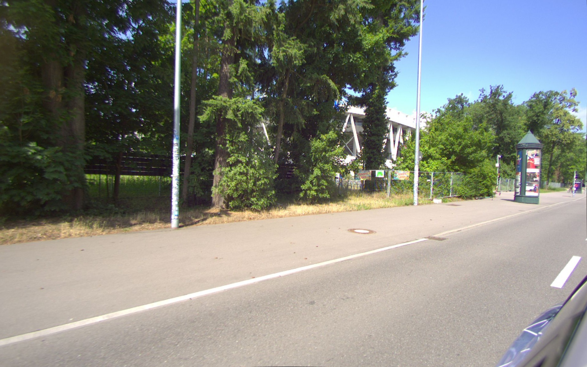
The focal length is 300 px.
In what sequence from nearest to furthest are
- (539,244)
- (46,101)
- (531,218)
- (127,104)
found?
(539,244) < (46,101) < (127,104) < (531,218)

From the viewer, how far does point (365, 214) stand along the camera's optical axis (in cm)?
1282

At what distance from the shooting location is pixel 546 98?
201 feet

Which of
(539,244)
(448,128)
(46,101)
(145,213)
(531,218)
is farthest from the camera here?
(448,128)

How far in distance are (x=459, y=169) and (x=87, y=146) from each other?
25939mm

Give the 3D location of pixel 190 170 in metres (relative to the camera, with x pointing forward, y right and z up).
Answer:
(12.11, -3.98, 0.36)

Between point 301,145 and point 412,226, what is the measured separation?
8.60 meters

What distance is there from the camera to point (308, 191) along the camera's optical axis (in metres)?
13.9

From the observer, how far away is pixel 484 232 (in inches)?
368

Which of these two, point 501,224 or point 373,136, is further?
point 373,136

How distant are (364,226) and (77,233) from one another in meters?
8.09

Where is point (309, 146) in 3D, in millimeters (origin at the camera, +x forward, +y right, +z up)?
(15254, 983, 1645)

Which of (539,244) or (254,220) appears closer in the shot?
(539,244)

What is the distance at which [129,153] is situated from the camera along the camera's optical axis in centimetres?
1150

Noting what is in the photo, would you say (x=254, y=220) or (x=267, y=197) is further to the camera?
(x=267, y=197)

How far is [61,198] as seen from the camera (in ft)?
29.6

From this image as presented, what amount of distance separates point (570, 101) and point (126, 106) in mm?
79322

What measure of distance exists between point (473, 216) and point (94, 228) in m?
14.1

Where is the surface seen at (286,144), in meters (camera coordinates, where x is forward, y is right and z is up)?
(17.44, -0.15, 1.98)

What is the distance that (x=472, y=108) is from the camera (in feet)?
255

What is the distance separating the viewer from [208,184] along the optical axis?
1293cm

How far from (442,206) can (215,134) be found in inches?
541

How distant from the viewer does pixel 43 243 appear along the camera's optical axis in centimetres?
654
